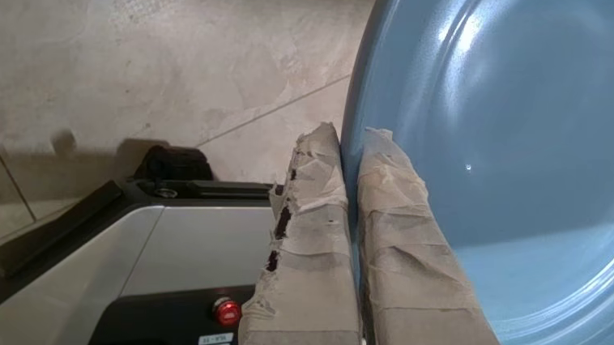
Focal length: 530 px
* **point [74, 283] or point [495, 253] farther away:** point [74, 283]
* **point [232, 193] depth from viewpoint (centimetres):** 54.5
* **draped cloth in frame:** No
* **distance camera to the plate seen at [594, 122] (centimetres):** 18.3
